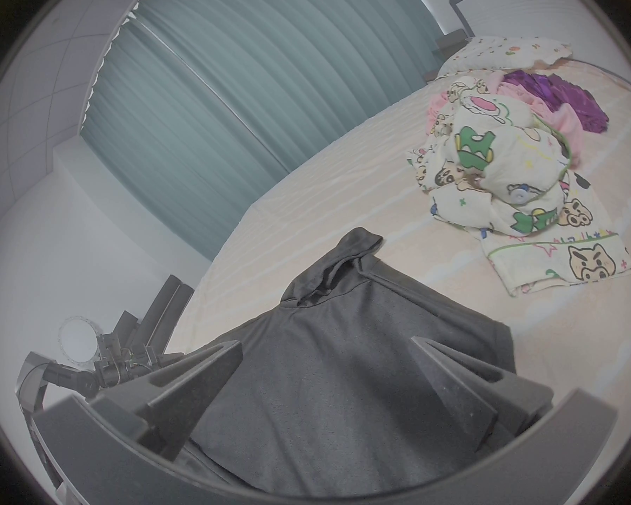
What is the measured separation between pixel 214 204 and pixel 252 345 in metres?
1.90

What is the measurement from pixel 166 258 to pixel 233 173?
56.05 inches

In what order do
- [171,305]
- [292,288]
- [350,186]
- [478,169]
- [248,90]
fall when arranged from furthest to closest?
[171,305], [248,90], [350,186], [292,288], [478,169]

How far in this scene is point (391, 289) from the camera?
17.3cm

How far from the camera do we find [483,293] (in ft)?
0.37

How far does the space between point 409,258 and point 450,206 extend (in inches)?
2.76

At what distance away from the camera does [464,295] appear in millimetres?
124

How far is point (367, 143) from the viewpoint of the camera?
1.820 feet

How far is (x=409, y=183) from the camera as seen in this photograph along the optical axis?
267mm

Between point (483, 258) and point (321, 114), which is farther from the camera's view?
point (321, 114)

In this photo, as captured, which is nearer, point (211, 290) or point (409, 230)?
point (409, 230)

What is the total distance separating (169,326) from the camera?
1.50m

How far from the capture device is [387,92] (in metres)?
1.00

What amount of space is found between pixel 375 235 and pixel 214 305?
47.8 centimetres

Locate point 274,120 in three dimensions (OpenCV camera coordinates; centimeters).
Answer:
(-32.2, -101.0, 119.6)

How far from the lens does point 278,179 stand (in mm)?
1524

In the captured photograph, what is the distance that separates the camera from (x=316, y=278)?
221mm

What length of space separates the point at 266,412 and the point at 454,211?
290 millimetres

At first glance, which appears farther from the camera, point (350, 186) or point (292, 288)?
point (350, 186)

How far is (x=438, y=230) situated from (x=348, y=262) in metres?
0.11

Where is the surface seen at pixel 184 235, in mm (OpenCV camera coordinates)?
(-1717, -226, 2074)

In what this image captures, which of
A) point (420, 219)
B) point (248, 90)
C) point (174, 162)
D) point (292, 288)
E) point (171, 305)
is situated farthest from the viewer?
point (171, 305)

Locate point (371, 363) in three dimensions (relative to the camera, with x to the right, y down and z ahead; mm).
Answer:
(47, 94, 136)
